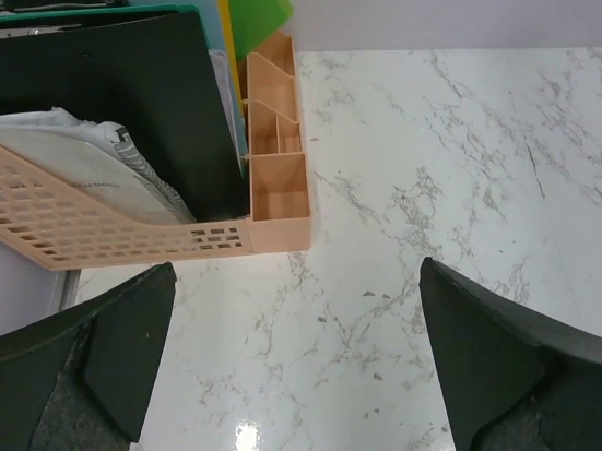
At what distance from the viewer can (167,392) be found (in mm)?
458

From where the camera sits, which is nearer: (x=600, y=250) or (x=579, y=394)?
(x=579, y=394)

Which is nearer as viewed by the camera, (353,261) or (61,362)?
(61,362)

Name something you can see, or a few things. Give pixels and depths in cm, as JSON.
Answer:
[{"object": "peach file rack", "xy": [109, 239], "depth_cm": 46.0}, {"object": "peach compartment holder", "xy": [278, 174], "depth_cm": 51.3}]

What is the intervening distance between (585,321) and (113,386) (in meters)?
0.54

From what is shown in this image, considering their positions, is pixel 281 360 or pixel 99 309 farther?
pixel 281 360

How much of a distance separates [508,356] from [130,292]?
91 mm

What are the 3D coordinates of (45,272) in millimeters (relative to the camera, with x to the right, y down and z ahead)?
(-310, 57, 515)

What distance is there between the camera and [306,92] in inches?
24.92

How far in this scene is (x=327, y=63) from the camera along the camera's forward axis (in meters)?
0.66

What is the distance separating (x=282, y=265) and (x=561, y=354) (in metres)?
0.45

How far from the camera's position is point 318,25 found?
0.62 m

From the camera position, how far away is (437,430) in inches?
17.30

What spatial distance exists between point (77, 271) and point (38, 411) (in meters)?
0.51

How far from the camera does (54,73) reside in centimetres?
27.2

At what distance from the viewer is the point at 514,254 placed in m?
0.52

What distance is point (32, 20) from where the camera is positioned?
9.85 inches

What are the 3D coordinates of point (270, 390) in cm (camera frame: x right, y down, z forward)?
(-3.3, 17.6, 45.8)
